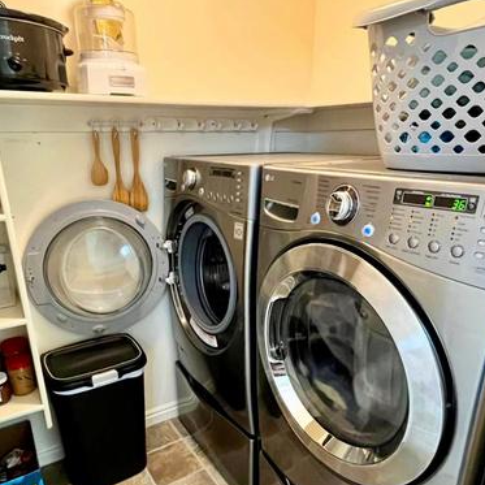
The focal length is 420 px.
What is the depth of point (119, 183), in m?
1.720
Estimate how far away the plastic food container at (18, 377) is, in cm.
155.9
